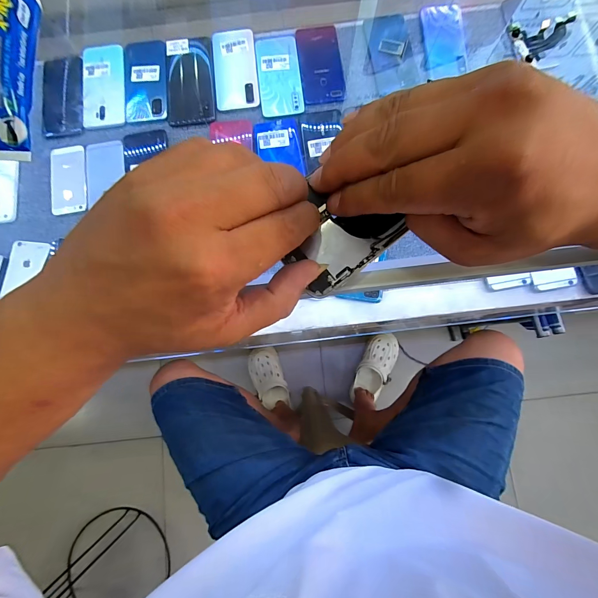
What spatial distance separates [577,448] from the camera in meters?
1.203

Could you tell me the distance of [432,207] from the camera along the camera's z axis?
0.142 metres

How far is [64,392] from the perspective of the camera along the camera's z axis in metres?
0.151

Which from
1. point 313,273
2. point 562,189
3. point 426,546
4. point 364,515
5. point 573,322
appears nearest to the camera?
point 562,189

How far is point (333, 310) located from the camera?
46.7 centimetres

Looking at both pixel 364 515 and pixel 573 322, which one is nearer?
pixel 364 515

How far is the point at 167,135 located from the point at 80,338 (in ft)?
1.621

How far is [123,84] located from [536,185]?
0.664 metres

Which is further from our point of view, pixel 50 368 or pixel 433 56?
pixel 433 56

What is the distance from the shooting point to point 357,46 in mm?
527

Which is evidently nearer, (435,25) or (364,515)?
(364,515)

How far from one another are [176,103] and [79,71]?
0.190 meters

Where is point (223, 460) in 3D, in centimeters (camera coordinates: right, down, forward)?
(-13.3, 28.4, 52.3)

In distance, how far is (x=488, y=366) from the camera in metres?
0.558

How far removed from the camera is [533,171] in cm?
11.3

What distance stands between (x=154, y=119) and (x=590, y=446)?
5.866 feet

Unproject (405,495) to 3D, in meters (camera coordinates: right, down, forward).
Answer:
(0.116, 0.213, 0.323)

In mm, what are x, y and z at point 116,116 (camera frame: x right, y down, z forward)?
(-318, -319, 519)

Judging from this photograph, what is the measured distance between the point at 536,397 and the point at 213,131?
1.655m

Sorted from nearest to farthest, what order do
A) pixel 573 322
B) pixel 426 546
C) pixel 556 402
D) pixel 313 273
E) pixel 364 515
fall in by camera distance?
pixel 313 273, pixel 426 546, pixel 364 515, pixel 573 322, pixel 556 402

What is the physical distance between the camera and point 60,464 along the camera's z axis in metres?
1.101

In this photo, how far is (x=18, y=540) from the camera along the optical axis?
3.388 feet

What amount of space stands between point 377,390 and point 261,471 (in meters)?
0.625
